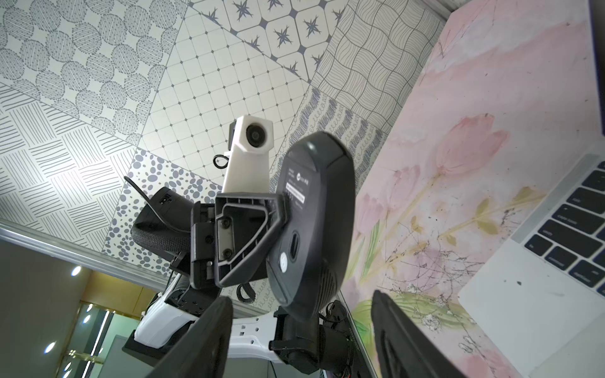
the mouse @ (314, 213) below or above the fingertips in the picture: above
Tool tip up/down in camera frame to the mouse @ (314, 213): up
